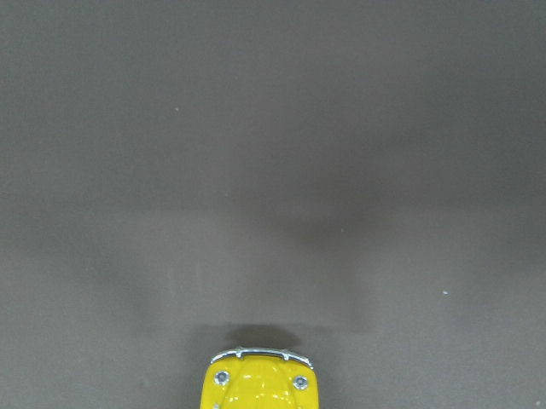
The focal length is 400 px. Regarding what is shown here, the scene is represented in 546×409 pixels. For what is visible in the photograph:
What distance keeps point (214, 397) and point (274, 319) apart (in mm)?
39

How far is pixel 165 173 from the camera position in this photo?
16.7cm

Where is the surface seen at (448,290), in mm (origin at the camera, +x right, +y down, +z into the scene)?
(77, 37, 173)

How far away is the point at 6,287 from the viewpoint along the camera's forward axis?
0.562 ft

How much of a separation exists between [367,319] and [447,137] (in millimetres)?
86

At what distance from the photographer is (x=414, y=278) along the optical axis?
0.567 feet

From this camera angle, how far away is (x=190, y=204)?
0.553 ft

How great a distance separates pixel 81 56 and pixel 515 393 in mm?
239

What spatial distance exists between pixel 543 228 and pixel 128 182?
0.18 m

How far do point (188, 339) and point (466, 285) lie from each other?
0.12 metres

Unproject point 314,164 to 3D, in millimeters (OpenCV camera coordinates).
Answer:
(17, -18, 167)

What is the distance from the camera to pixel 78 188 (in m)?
0.17

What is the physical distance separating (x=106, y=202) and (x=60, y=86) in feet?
0.17

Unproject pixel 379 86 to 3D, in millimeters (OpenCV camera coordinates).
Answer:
(44, -50, 164)

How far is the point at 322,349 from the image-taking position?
0.577 ft

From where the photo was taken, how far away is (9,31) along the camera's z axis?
0.526ft

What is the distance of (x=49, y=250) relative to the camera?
170 millimetres

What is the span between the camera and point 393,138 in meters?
0.17
